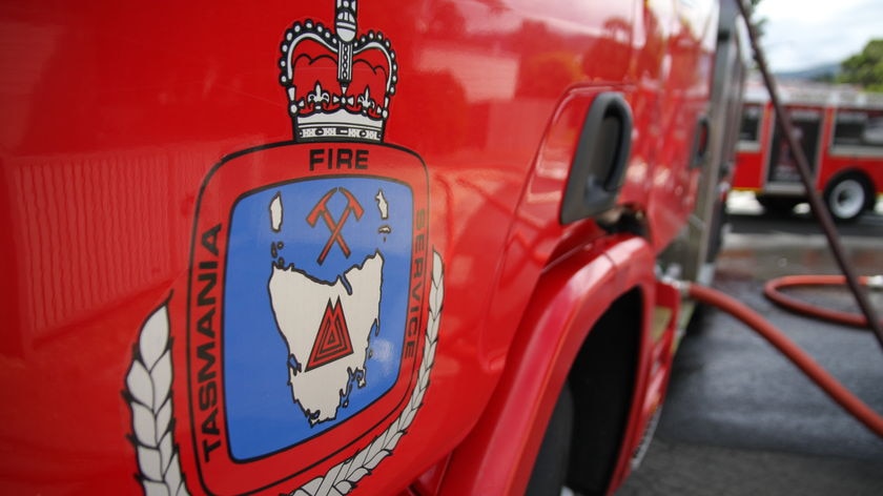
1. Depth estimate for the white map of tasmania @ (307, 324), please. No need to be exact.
around 78 cm
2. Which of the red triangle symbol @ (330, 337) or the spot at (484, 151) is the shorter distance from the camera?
the red triangle symbol @ (330, 337)
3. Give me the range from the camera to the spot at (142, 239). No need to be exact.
around 66 cm
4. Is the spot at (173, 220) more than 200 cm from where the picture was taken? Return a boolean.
false
